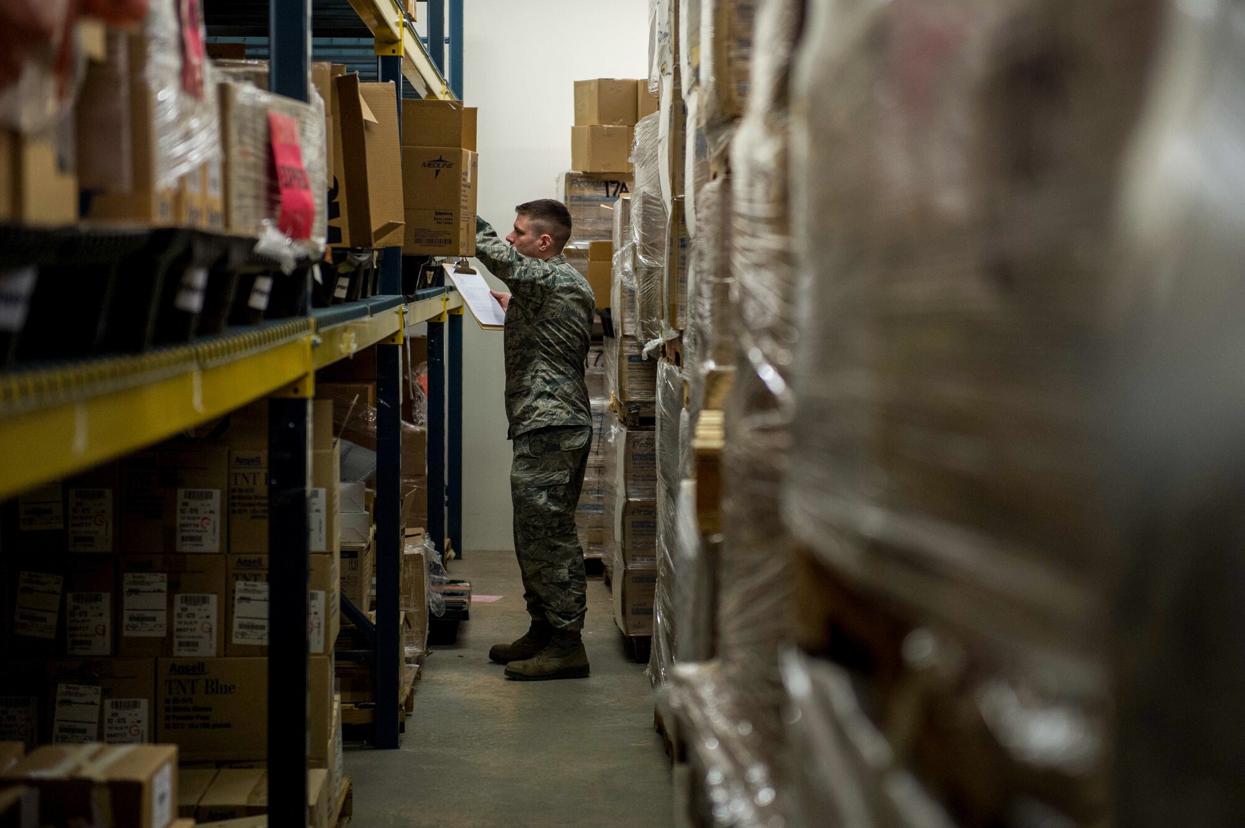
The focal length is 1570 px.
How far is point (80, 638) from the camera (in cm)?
408.1
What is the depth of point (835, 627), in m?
2.806
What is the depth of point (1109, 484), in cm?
250.9
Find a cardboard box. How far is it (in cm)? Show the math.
Position in the image: (371, 160)
Edges: (356, 74), (378, 246)
Apparent span = sqrt((378 - 356)^2 + (246 - 74)^2) = 173 px
Real span: about 48.8 cm
Distance from the camera = focal length * real span / apparent span = 1570 * 48.8 / 173 = 442.9 cm
